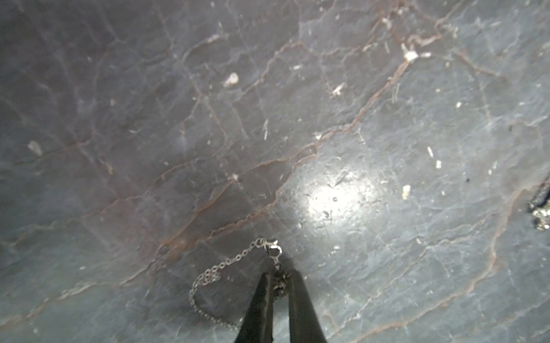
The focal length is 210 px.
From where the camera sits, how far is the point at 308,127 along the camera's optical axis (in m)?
0.082

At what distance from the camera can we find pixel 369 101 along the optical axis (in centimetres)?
8.3

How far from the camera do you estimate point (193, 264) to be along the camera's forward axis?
8.9cm

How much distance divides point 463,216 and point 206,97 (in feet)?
0.431

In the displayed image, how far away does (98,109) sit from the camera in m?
0.072

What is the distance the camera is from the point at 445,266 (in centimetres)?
10.8

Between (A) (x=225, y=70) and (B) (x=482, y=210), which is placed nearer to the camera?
(A) (x=225, y=70)

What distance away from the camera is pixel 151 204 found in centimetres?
8.1

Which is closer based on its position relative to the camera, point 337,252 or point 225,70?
point 225,70

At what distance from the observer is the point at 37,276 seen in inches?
3.22

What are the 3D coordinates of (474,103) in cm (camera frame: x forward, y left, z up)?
(8.9, -8.8, 2.8)

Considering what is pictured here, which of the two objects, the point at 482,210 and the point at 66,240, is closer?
the point at 66,240

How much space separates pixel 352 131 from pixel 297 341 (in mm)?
72

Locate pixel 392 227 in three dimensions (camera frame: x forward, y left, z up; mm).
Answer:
(98, -56, -25)

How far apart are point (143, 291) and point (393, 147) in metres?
0.122

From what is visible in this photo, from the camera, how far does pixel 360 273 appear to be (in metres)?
0.101

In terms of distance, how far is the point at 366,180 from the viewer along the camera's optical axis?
0.091 m

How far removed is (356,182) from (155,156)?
0.082 meters

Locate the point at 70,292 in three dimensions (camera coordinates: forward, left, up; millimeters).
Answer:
(85, 82, -46)

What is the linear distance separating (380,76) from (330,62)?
0.022 meters

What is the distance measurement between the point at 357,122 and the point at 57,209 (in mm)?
119
